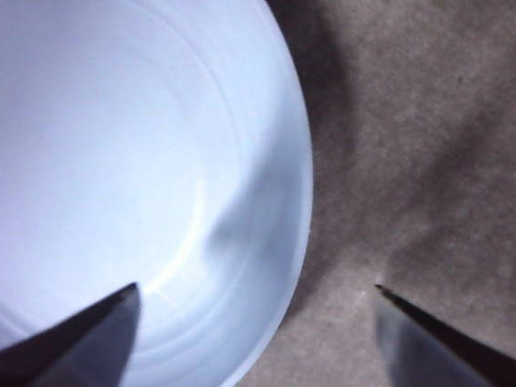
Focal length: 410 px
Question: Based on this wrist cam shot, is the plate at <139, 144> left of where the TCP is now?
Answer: Yes.

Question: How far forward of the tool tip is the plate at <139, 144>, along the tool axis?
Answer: The plate at <139, 144> is 3.8 cm ahead.

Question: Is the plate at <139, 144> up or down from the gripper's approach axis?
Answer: Move the gripper up.

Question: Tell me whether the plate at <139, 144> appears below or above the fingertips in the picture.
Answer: The plate at <139, 144> appears above the fingertips in the picture.

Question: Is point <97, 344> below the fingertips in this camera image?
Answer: Yes.

